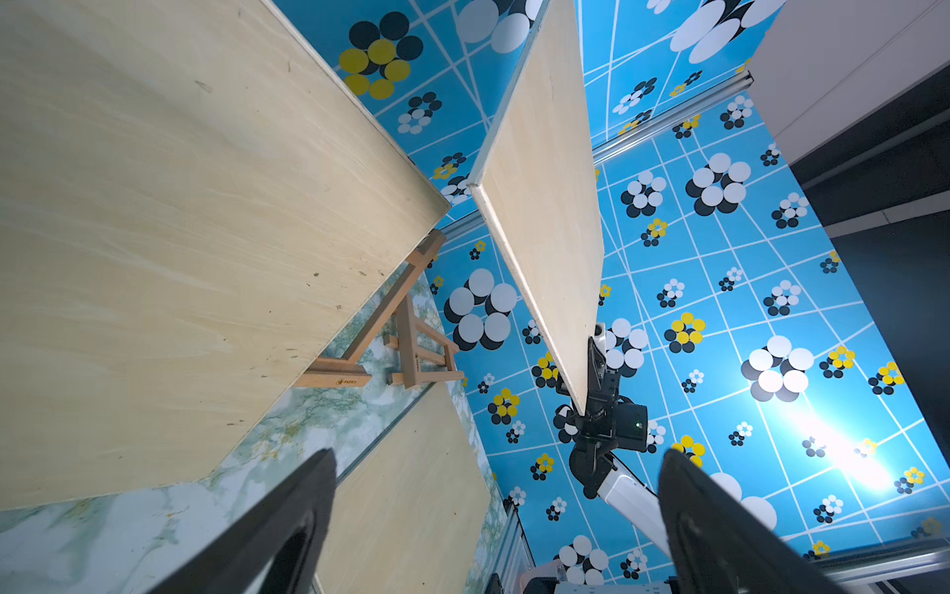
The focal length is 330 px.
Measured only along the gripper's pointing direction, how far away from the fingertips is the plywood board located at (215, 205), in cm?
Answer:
10.0 centimetres
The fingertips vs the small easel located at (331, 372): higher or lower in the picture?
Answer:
lower
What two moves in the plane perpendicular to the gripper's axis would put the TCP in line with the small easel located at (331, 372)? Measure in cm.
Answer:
left: 21.0 centimetres and down: 21.2 centimetres
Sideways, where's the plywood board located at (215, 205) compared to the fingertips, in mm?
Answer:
left: 137 millimetres
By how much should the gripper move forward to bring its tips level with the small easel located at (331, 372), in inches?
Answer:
10.9 inches
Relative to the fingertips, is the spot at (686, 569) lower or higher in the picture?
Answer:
lower
